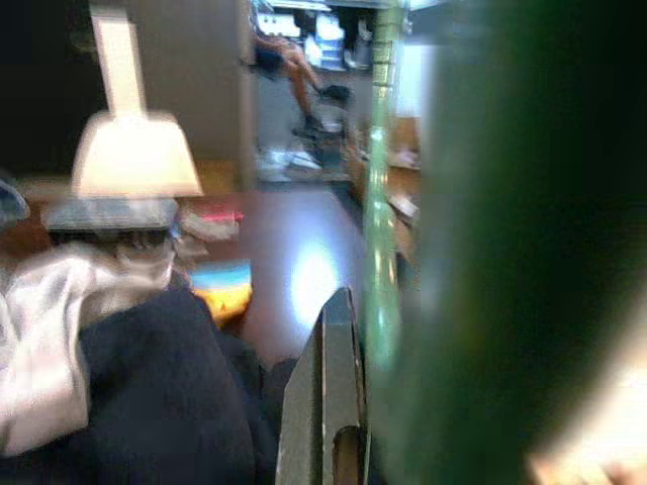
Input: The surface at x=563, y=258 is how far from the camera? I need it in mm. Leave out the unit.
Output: 87
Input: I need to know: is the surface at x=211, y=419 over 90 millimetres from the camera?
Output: yes
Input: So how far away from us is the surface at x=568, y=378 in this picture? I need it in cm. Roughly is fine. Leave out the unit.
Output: 12
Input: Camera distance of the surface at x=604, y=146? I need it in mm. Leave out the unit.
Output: 82
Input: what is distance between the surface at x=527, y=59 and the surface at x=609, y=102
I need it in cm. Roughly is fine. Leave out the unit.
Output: 2
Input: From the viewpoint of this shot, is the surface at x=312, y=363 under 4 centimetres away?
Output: no
